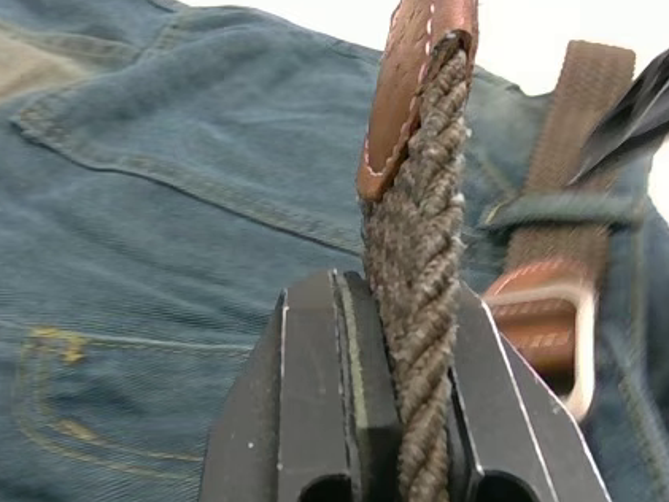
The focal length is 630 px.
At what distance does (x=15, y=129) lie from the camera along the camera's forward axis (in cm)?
26.8

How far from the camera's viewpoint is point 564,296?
0.202 meters

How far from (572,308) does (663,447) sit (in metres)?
0.047

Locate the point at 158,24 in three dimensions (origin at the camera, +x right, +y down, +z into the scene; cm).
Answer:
(-9.9, -12.6, 35.6)

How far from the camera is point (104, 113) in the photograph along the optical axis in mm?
281

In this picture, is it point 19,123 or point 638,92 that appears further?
point 19,123

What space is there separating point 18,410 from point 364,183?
5.60 inches

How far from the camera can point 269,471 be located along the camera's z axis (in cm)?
5.7

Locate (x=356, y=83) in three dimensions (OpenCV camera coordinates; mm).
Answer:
(11, -84, 321)

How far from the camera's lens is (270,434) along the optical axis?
0.199 ft

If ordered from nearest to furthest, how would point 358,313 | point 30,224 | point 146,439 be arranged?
point 358,313, point 146,439, point 30,224

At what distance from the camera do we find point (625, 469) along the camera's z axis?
17.6cm

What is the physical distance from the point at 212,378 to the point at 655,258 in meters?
0.166

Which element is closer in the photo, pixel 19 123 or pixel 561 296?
pixel 561 296

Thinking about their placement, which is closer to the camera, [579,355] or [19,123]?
[579,355]

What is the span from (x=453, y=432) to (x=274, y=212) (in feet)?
0.642

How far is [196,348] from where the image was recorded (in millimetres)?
198

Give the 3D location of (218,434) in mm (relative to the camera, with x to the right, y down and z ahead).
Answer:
(-12, 18, 61)

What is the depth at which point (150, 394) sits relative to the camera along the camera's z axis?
18.3 cm

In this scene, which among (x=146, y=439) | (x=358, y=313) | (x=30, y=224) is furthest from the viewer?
(x=30, y=224)

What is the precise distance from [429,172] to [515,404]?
26 millimetres

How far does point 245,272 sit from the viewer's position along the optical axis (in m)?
0.228
